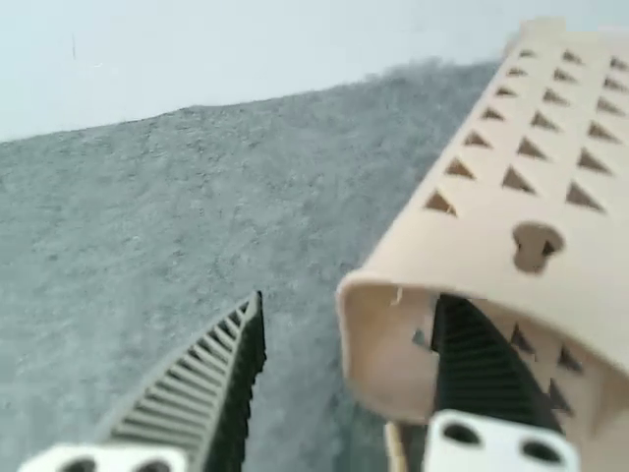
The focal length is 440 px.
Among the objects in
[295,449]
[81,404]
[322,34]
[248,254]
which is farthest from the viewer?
[322,34]

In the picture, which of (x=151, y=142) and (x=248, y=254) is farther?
(x=151, y=142)

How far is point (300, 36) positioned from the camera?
29.6cm

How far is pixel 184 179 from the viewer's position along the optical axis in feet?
0.902

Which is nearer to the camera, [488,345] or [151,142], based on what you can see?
[488,345]

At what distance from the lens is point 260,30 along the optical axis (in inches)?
11.53

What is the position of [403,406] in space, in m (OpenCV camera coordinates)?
(0.031, 0.058, 0.154)

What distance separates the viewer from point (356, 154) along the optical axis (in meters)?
0.263

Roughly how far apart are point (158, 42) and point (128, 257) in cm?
15.2

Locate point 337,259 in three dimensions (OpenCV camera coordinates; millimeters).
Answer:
(11, 10, 212)

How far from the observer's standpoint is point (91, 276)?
231 mm

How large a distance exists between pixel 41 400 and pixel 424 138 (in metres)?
0.233

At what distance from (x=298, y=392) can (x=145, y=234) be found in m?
0.131

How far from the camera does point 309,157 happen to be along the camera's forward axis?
26.9 cm

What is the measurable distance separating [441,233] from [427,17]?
224 millimetres

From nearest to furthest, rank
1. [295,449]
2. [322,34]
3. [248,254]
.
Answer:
[295,449] < [248,254] < [322,34]

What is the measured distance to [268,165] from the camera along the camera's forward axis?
0.270 meters

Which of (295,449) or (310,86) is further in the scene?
(310,86)

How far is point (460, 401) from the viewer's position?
86mm

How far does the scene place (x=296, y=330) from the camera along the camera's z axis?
189mm

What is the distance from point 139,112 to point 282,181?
0.145 m

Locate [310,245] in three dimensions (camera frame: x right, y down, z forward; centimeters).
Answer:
(-0.2, 0.3, 22.1)

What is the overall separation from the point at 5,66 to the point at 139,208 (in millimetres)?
153
